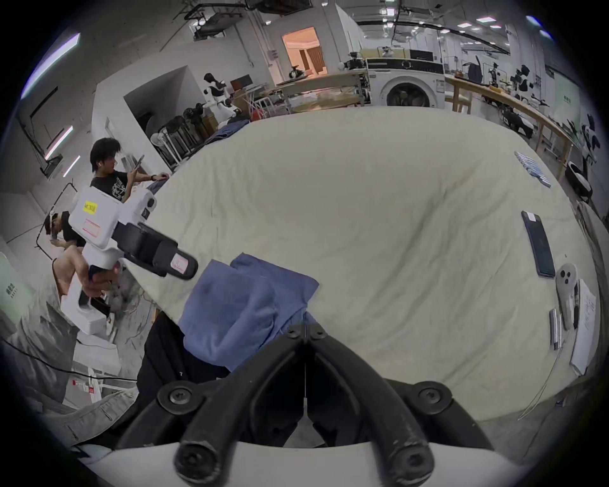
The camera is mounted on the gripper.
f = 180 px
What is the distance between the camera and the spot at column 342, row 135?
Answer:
Approximately 56.3 cm.
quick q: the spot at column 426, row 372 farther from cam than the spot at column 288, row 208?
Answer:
No.
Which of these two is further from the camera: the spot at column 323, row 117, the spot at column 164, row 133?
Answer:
The spot at column 164, row 133.
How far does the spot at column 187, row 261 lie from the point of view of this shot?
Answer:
Approximately 21.6 cm.
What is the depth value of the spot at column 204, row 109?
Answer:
Approximately 339.2 cm.
